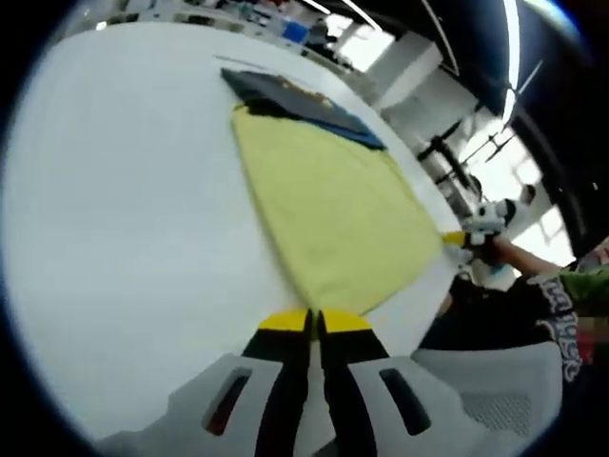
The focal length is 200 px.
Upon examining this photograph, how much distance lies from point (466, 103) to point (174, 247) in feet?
17.20

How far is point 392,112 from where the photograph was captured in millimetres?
3919

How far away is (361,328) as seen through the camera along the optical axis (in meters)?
0.09

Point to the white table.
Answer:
(114, 189)

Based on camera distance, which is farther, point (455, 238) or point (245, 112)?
point (455, 238)

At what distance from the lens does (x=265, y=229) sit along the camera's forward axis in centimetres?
13.9

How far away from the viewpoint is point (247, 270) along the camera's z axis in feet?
0.38

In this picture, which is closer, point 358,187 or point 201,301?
point 201,301

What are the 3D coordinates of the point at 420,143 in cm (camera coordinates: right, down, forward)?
(119.3, -88.8, 190.1)

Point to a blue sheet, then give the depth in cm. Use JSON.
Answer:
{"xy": [357, 129], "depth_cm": 39.0}

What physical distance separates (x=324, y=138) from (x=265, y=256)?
216mm

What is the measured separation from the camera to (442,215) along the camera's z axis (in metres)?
0.48

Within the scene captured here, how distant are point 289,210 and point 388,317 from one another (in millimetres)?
128

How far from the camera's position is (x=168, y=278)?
0.08 meters

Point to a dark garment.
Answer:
(270, 90)

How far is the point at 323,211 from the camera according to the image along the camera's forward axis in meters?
0.18

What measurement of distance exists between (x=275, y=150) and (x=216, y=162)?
0.07m

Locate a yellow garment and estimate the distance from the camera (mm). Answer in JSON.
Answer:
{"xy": [333, 205], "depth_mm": 196}

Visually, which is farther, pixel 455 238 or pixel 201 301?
pixel 455 238

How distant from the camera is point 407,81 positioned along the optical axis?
10.082 ft

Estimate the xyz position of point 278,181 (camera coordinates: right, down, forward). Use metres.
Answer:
(-0.030, -0.036, 0.172)
